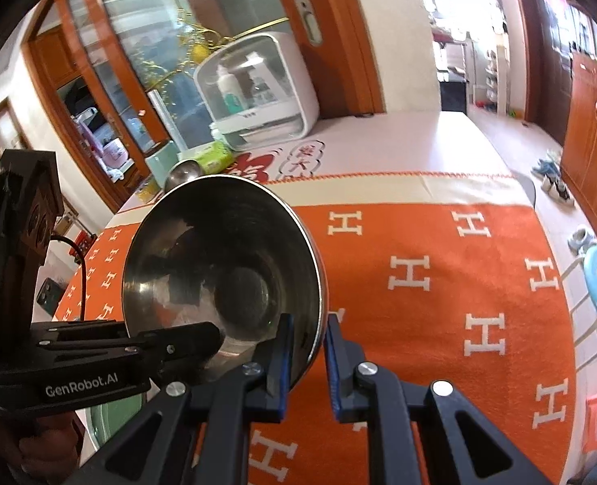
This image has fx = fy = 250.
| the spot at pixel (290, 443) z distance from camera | 169 mm |
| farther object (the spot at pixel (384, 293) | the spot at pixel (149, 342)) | The spot at pixel (384, 293) |
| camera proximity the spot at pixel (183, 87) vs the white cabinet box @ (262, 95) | The white cabinet box @ (262, 95) |
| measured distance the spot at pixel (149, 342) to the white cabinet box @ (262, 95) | 589 mm |
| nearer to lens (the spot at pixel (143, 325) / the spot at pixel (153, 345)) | The spot at pixel (153, 345) |
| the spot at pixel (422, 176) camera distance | 352 mm |
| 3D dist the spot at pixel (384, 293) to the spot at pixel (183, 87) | 882 mm |
